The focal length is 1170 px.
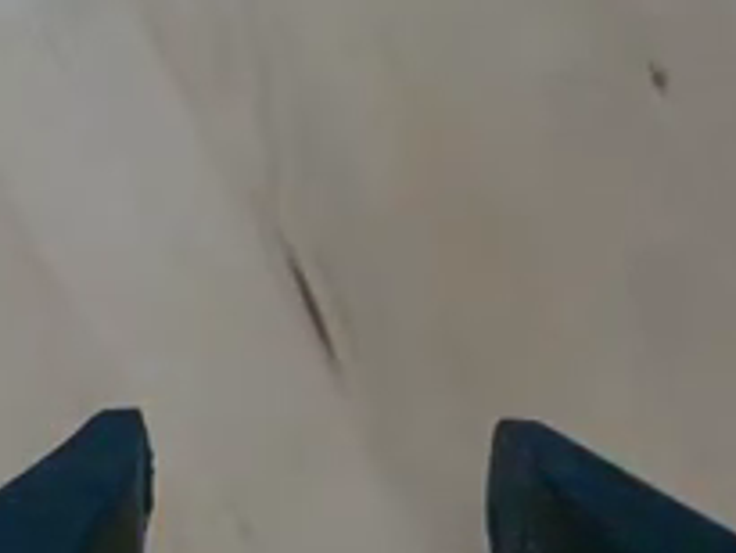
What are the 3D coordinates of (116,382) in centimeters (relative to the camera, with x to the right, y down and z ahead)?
(-5.9, 2.5, 26.6)

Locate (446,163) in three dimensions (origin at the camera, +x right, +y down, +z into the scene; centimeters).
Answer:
(1.6, -2.5, 26.3)

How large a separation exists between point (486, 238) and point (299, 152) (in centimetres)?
4.6

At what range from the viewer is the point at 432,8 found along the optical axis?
0.26 metres

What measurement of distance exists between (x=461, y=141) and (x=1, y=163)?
0.11 meters

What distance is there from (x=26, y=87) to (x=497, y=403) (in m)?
0.13

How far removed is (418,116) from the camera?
0.862 ft

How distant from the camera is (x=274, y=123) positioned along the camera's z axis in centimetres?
26.3

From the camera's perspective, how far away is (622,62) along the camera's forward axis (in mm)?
262

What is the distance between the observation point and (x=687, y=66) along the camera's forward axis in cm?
26.2

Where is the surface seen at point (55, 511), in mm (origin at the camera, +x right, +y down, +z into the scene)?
(-22, 17, 80)

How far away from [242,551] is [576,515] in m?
0.19

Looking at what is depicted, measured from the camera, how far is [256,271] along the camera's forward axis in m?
0.27

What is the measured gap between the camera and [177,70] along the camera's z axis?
263 millimetres

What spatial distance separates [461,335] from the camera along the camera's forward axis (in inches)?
10.42

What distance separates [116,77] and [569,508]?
7.88 inches

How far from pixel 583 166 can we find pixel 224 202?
80 mm

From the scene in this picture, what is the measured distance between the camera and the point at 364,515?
26.7cm
